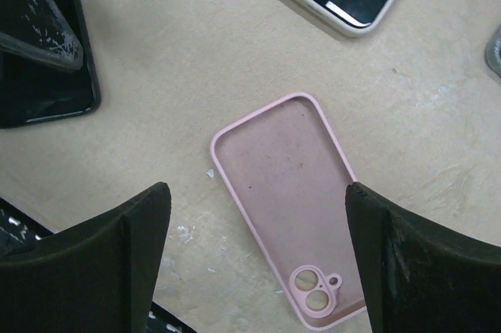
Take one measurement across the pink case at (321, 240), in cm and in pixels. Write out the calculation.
True size: about 15.7 cm
Edges: (255, 112), (357, 311)
Size in pixels = sqrt((357 - 255)^2 + (311 - 112)^2) = 224 px
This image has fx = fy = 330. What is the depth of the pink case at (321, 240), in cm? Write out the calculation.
Depth = focal length * true size / size in pixels = 330 * 15.7 / 224 = 23.1 cm
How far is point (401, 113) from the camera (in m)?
0.221
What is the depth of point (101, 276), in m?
0.085
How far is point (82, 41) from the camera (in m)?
0.203
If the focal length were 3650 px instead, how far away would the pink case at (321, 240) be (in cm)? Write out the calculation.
Depth = focal length * true size / size in pixels = 3650 * 15.7 / 224 = 255.8 cm
